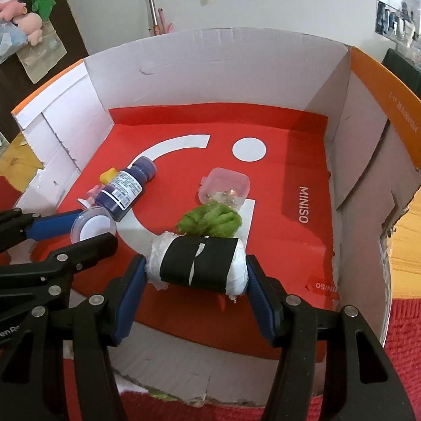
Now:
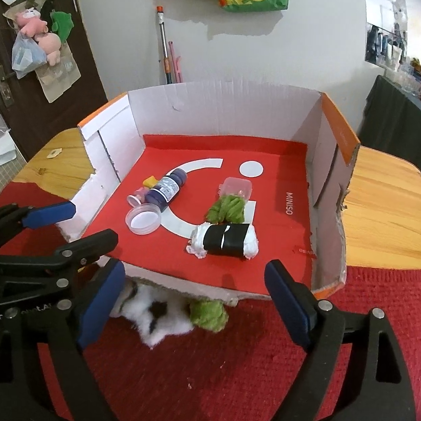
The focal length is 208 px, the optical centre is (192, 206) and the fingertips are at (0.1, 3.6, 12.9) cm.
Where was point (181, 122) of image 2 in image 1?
[155, 89]
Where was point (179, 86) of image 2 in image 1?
[147, 43]
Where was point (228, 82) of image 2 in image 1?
[213, 30]
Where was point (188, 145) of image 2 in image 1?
[166, 119]
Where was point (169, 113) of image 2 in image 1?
[138, 79]
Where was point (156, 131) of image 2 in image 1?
[125, 103]
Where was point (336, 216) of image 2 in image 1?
[380, 246]
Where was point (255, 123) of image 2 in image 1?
[256, 85]
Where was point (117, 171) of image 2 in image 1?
[74, 160]
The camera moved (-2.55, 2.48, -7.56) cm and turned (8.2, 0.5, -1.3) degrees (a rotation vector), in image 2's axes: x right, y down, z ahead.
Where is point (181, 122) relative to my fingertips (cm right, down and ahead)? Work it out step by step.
Match in image 1: (155, 89)
Lens distortion: too large to triangulate
Depth by eye ≈ 29.3 cm
Right of the camera ≈ -1.8 cm
Down from the camera ≈ -12.6 cm
Offset = (right, down, depth) − fingertips = (-1.8, -12.6, 29.3) − (0.1, 3.6, 12.9) = (-1.9, -16.2, 16.4) cm
Between the fingers? no
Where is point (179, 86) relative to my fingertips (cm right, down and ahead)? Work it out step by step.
Match in image 1: (147, 43)
Lens distortion: too large to triangulate
Depth by eye ≈ 25.3 cm
Right of the camera ≈ -1.9 cm
Down from the camera ≈ -16.5 cm
Offset = (right, down, depth) − fingertips = (-1.9, -16.5, 25.3) − (0.1, 3.6, 12.9) = (-2.0, -20.1, 12.4) cm
Between the fingers? no
